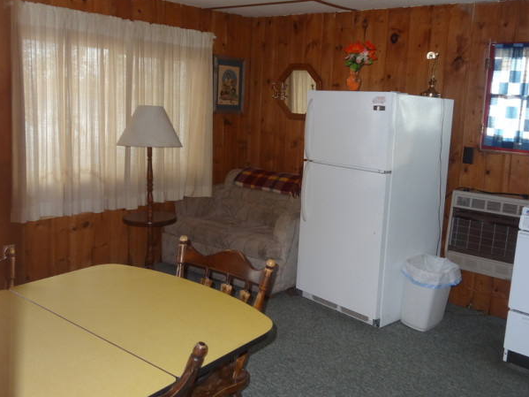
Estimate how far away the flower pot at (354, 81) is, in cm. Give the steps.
Edge pixels: (353, 70), (353, 91)
Real size ≈ 15.3 cm
Apparent size = 91 − 70 = 21 px
Focal length ≈ 510 px
Distance from the camera = focal length × real size / apparent size = 510 × 15.3 / 21 = 371.6 cm
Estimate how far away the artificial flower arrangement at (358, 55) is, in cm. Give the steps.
Edge pixels: (344, 58), (377, 58)
Real size ≈ 24.8 cm
Apparent size = 377 − 344 = 33 px
Distance from the camera = focal length × real size / apparent size = 510 × 24.8 / 33 = 383.3 cm
